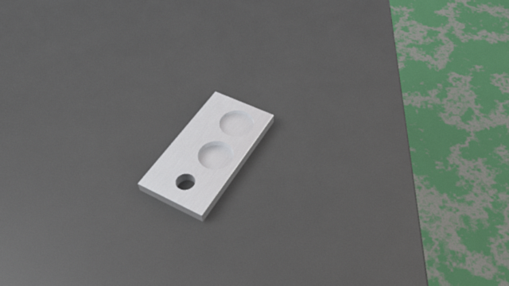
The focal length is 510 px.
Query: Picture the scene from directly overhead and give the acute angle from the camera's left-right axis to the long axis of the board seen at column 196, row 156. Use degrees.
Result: ~61 degrees
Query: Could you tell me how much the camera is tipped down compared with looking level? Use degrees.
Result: ~51 degrees
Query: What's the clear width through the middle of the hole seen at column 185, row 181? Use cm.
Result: ~2.0 cm
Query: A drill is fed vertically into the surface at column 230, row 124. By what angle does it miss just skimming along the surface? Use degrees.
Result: ~90 degrees
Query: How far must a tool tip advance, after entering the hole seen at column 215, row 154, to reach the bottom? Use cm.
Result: ~0.8 cm
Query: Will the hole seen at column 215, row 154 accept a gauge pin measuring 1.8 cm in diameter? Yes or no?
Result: yes
